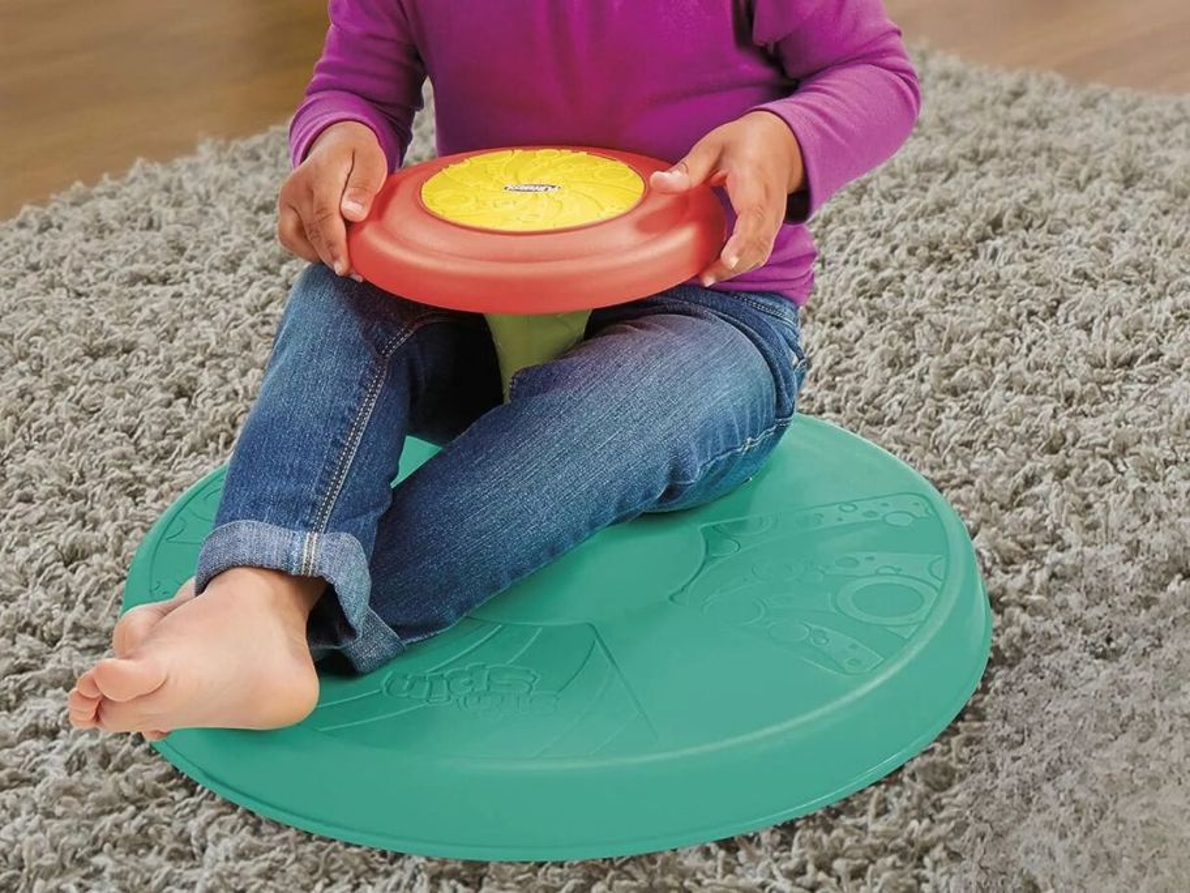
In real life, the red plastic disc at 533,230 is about 0.19 m long.
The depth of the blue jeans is 1.23 m.
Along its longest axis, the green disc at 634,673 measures 0.42 m.
